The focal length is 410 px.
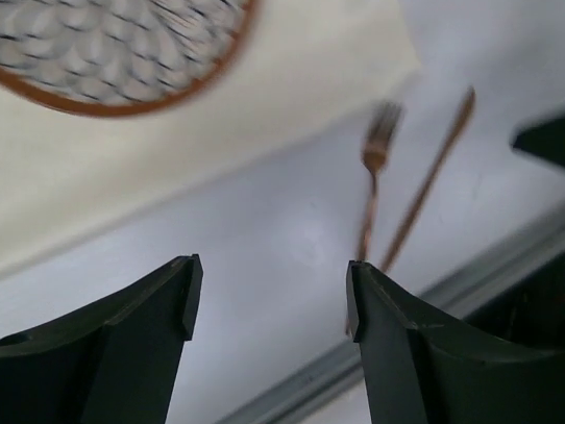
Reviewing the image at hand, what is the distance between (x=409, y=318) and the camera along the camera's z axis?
0.090 metres

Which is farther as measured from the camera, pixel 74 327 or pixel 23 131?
pixel 23 131

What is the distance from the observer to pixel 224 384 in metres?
0.346

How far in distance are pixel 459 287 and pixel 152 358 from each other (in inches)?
15.41

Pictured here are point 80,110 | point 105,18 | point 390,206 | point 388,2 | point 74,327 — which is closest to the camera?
point 74,327

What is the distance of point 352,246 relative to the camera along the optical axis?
0.375m

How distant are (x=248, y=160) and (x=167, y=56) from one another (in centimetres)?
9.4

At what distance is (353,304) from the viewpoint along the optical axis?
0.487ft

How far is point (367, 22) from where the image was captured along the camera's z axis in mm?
336

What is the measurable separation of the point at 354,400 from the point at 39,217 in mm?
320

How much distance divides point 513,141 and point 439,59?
0.187 meters

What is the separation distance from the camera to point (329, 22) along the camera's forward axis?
330 millimetres

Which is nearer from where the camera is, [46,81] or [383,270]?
[46,81]

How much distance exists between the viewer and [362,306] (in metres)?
0.133

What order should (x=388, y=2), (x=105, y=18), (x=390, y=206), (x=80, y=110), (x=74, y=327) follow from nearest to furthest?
(x=74, y=327)
(x=80, y=110)
(x=105, y=18)
(x=388, y=2)
(x=390, y=206)

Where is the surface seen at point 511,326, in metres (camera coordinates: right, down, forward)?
(0.253, 0.127, 0.442)

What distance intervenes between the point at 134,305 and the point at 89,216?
0.721ft

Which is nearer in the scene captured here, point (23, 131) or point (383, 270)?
point (23, 131)

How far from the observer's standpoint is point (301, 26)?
0.325m

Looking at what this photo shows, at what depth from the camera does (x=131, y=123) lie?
29.3cm

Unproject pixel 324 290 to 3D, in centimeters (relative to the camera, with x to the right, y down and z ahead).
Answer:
(3.9, 7.2, 37.2)

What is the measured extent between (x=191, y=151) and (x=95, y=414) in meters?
0.249

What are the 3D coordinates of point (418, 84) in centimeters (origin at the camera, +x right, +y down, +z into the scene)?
(12.5, -11.6, 37.5)
